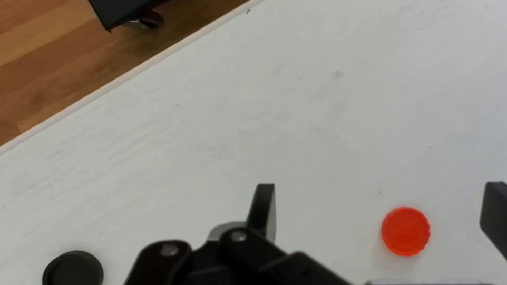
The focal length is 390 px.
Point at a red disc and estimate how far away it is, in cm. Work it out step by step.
Position in the image: (406, 231)
Edge pixels: (380, 231), (430, 231)
Size in pixels = 430 - 380 = 50 px
Physical size ≈ 3.4 cm
Depth = focal length × physical size / size in pixels = 390 × 3.4 / 50 = 26.5 cm
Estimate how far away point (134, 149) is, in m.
0.234
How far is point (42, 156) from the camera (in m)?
0.228
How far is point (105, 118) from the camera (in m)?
0.232
